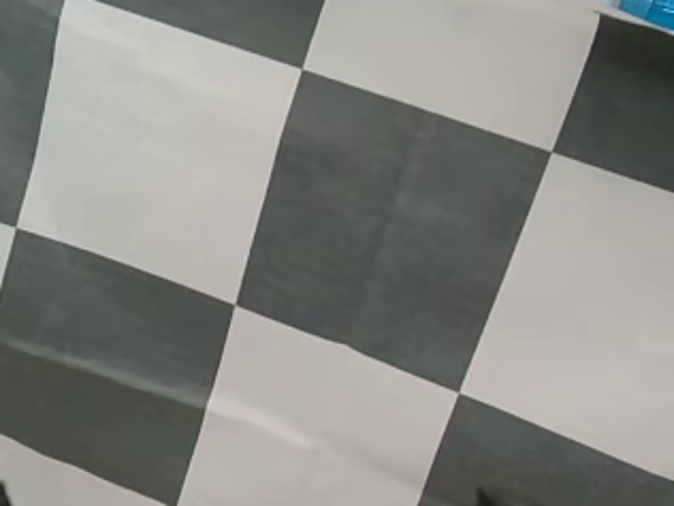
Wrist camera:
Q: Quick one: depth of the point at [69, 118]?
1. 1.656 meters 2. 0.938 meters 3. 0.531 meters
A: 3. 0.531 meters
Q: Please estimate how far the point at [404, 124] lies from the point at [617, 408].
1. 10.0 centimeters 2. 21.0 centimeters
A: 2. 21.0 centimeters
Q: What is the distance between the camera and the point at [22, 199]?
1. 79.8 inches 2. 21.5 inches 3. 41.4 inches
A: 2. 21.5 inches
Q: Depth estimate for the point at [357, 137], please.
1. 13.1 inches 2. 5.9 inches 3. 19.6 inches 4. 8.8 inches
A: 3. 19.6 inches
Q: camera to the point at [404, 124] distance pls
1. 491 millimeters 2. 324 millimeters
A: 1. 491 millimeters
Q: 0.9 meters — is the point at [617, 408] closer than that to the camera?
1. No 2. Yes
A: 2. Yes
